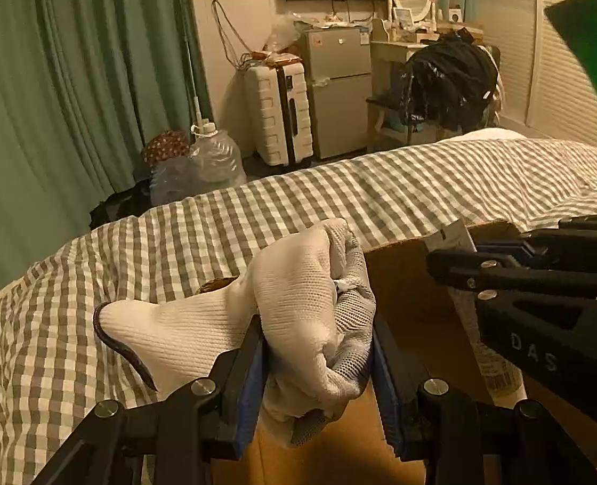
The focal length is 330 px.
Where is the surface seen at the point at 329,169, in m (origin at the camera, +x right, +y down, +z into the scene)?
(0.041, -0.098, 0.431)

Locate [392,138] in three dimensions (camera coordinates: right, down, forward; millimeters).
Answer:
(572, -641, 1885)

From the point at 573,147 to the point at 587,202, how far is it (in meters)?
0.329

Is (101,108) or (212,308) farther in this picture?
(101,108)

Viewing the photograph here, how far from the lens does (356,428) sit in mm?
204

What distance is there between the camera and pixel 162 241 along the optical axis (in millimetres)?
347

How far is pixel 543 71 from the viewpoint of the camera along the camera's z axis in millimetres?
1698

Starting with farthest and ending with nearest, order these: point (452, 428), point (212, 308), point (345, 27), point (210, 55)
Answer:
point (210, 55) → point (345, 27) → point (212, 308) → point (452, 428)

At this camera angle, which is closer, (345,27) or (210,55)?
(345,27)

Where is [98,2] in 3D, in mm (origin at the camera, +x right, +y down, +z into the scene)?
(-1213, -1403, 1271)

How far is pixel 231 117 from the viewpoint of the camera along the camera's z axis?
199.4cm

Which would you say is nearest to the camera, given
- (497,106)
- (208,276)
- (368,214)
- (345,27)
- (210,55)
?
(208,276)

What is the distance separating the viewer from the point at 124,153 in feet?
6.186

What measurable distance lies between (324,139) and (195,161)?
803 mm

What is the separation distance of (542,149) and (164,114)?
210.1cm

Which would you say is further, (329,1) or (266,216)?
(329,1)

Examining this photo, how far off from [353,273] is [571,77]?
2626 mm

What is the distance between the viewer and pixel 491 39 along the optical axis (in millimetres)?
2029

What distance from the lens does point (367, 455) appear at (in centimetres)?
18.6

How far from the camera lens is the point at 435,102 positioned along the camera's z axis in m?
1.185

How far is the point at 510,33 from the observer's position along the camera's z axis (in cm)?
181.9

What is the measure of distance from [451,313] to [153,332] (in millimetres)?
233

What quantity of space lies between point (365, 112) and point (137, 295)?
1888mm
